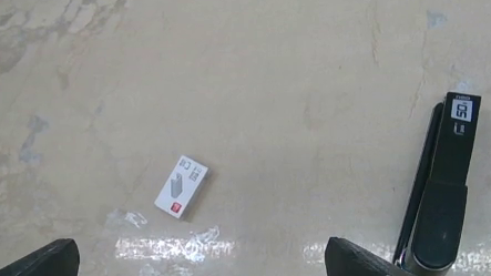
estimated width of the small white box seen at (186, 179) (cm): 3
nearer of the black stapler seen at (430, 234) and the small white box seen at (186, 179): black stapler
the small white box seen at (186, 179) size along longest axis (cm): 5
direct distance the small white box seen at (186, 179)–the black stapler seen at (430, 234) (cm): 21
